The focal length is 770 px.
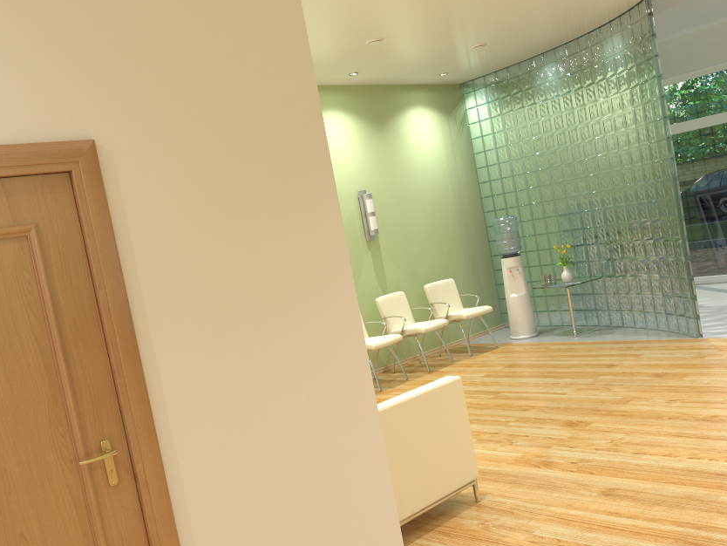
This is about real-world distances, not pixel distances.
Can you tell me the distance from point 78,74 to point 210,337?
3.30 ft

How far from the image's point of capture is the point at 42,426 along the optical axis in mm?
2429

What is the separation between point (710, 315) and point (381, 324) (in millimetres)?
3738

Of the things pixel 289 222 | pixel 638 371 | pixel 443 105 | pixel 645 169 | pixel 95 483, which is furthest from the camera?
pixel 443 105

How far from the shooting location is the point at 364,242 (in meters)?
9.00

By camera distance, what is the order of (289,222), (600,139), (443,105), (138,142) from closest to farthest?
(138,142)
(289,222)
(600,139)
(443,105)

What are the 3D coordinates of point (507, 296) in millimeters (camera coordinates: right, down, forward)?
(1778, 296, 9502)

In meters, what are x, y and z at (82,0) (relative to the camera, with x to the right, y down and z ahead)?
(-0.95, -0.92, 2.63)

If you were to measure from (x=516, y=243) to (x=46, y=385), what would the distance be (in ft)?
24.8

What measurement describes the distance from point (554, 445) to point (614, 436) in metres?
0.40

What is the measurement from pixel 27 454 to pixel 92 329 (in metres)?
0.44

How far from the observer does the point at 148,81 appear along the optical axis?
2.77 metres

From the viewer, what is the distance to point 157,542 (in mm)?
2623

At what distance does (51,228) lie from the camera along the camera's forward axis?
2.51 metres

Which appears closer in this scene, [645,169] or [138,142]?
[138,142]

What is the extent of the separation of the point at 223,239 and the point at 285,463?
91 cm

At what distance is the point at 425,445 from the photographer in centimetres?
416

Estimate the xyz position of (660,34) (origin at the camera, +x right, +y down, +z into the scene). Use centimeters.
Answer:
(396, -318, 1034)

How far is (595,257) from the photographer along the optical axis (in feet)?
30.1

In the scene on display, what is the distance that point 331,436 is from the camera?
3.19 m

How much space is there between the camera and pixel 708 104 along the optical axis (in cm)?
1071

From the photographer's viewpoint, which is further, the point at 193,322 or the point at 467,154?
the point at 467,154
